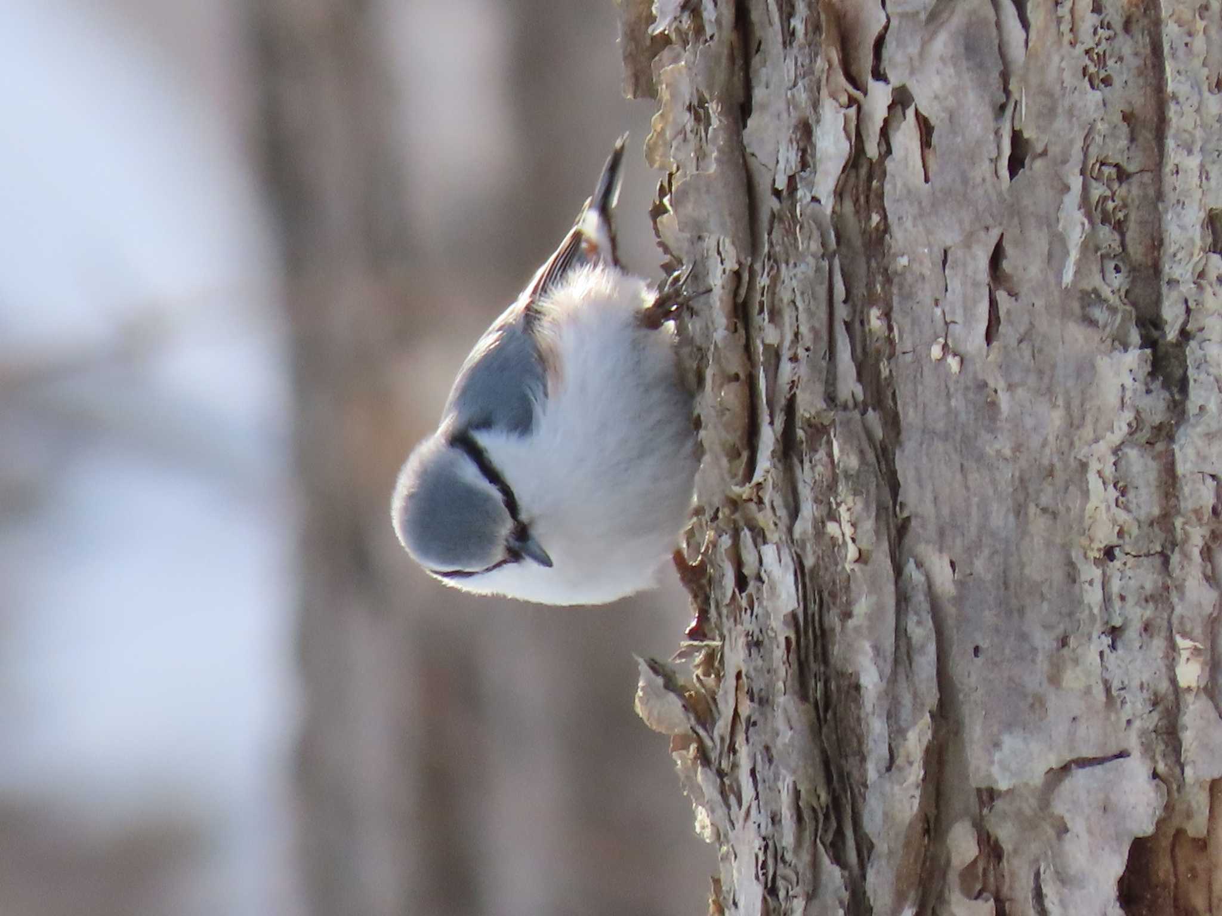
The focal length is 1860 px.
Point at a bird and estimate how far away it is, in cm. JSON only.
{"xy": [560, 435], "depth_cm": 43.9}
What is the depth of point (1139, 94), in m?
0.31
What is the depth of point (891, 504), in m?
0.33
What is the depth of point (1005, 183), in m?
0.32
